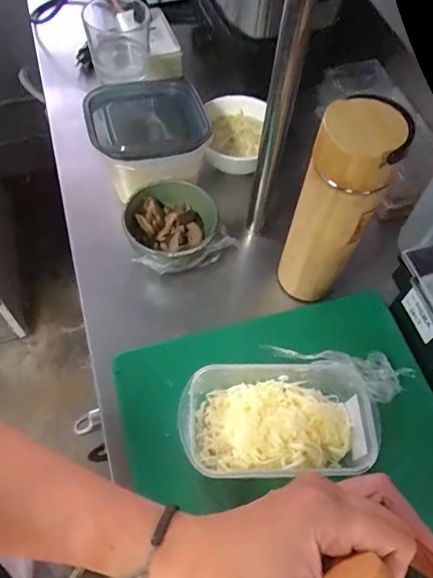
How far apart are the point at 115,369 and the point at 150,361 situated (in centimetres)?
3.5

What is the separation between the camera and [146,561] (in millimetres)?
223

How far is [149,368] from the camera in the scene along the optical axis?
1.489 feet

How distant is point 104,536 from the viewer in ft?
0.754

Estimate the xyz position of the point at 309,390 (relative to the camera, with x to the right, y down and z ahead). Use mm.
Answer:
(86, 94, 421)

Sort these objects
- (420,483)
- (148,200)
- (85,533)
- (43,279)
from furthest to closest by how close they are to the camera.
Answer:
(43,279)
(148,200)
(420,483)
(85,533)

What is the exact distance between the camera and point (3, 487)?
0.241 m

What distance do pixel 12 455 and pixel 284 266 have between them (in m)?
0.353

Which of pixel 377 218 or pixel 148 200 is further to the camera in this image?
pixel 377 218

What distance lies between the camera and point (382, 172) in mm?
347

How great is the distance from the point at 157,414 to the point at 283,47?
353mm

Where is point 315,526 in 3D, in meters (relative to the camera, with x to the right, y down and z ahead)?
(0.045, 0.109, 0.208)

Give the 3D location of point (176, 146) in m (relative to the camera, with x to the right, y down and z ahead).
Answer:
(-0.047, -0.167, 0.531)

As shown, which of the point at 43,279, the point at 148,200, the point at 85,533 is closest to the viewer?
the point at 85,533

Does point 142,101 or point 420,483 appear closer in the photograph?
point 420,483

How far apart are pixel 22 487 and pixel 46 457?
2.2 centimetres

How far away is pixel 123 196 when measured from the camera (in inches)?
21.44

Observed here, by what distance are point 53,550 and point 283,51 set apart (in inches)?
15.24

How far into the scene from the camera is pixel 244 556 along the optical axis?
8.18 inches

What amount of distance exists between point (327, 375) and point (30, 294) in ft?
4.754

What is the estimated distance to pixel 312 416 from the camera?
0.385 metres

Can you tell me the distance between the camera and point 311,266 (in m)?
0.467

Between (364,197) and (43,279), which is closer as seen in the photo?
(364,197)
